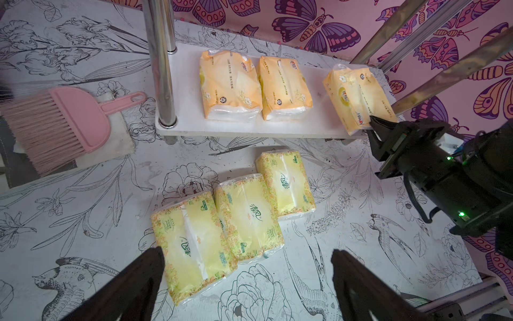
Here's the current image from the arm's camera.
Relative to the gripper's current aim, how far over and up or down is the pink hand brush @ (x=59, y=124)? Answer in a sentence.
Jog 30.9 cm left and 0.0 cm up.
